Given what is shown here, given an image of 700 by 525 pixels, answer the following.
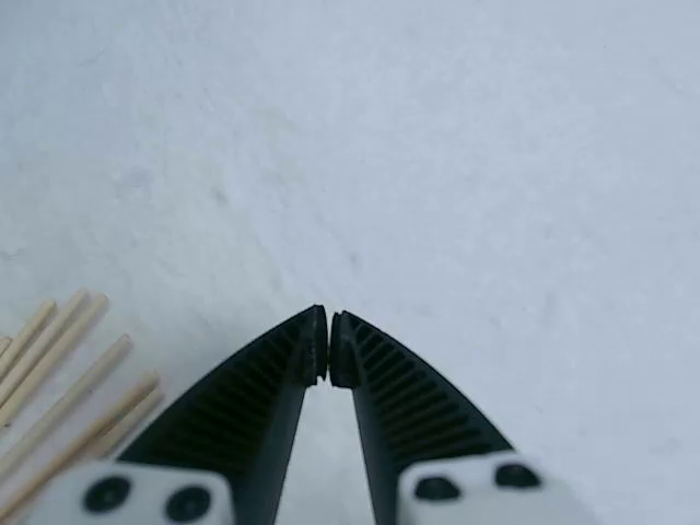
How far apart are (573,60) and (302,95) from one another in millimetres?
128

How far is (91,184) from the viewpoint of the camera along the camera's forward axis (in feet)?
0.80

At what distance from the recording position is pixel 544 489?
76 mm

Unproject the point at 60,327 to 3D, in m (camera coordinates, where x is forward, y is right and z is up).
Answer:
(0.228, -0.138, -0.030)

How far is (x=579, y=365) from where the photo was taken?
7.90 inches

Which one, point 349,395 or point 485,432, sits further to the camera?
point 349,395

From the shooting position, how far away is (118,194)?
240mm

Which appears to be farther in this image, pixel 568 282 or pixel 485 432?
pixel 568 282

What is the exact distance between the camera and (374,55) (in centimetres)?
24.0

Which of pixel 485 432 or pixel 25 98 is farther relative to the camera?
pixel 25 98

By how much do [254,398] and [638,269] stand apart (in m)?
0.17

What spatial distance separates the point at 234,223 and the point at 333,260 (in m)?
0.05

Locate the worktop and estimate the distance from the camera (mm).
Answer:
[492, 164], 223 mm

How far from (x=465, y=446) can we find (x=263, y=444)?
0.118 ft

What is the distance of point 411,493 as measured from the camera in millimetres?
75

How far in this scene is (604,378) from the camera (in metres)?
0.20

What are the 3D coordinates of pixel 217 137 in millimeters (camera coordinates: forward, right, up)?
(240, -69, 61)

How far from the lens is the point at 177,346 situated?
220 millimetres
